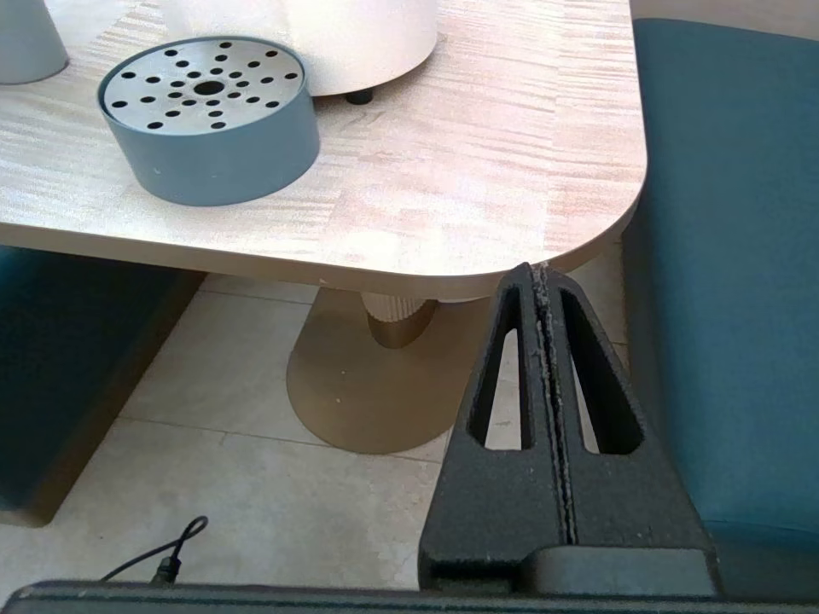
Q: Which side of the image has the drip tray at (209, 119) in it, right or left?
A: right
B: left
A: B
Q: Of the two upright gridlines in a rule-of-thirds overlay, which one, left or right, is closer to the blue seat at (789, 299)?
A: right
B: left
A: A
